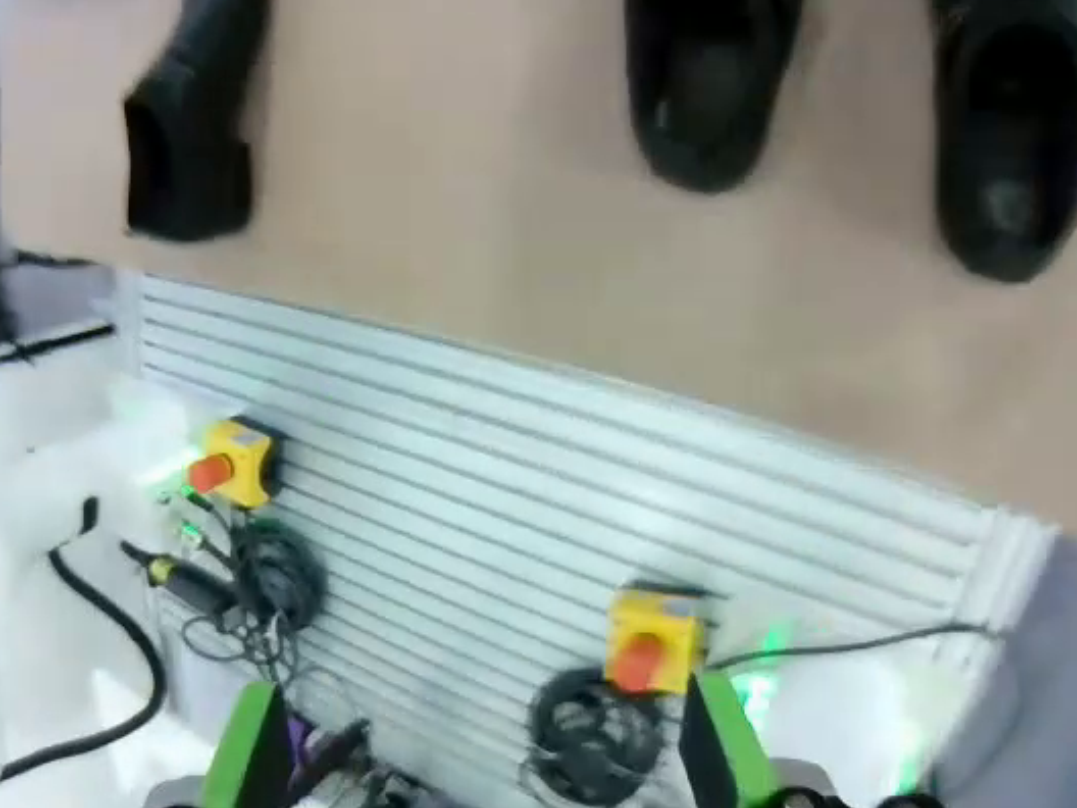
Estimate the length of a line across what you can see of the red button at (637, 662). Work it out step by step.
Real size ≈ 5.1 cm
Opposite edges: (629, 693), (646, 634)
Apparent size = √((646 − 629)² + (693 − 634)²) = 61 px
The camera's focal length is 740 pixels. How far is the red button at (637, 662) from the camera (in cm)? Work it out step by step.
Distance from the camera = focal length × real size ÷ apparent size = 740 × 5.1 ÷ 61 = 61.9 cm
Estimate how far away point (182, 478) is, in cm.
84.4
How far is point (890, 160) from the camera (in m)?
0.332
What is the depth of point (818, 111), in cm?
34.1
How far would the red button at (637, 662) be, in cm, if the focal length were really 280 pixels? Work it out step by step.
Distance from the camera = focal length × real size ÷ apparent size = 280 × 5.1 ÷ 61 = 23.4 cm
